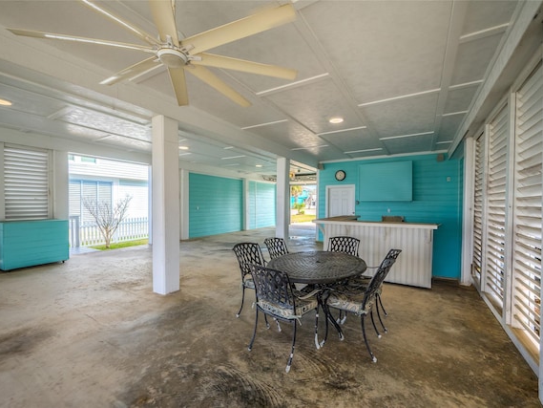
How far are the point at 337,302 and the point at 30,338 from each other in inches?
119

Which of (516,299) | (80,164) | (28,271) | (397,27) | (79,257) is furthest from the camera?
(80,164)

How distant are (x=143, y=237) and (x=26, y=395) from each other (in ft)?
29.4

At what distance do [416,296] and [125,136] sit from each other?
605 cm

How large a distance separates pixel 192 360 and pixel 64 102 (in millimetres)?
3702

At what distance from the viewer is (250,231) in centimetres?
1163

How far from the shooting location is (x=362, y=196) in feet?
22.5

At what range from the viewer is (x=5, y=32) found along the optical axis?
6.84ft

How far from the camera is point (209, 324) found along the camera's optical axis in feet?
9.05

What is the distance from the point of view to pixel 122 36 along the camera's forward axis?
2102 millimetres

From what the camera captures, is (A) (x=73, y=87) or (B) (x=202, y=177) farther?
(B) (x=202, y=177)

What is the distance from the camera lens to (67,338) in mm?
2447

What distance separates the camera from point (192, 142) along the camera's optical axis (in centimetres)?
571

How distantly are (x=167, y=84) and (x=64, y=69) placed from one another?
3.15 ft

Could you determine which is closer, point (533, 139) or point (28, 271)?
point (533, 139)

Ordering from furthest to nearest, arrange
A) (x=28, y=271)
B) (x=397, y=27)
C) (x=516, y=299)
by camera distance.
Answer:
(x=28, y=271)
(x=516, y=299)
(x=397, y=27)

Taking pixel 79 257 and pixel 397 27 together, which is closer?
pixel 397 27

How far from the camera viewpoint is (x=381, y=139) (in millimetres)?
5155

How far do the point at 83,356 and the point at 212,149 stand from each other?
5.00 m

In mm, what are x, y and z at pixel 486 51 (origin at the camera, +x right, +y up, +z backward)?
(1868, 1329, -2177)

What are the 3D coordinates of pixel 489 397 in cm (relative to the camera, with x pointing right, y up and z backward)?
(150, -133, -173)

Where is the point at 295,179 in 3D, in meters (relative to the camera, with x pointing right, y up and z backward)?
(1.13, 1.19, -11.96)

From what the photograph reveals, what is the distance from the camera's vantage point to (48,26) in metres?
2.02
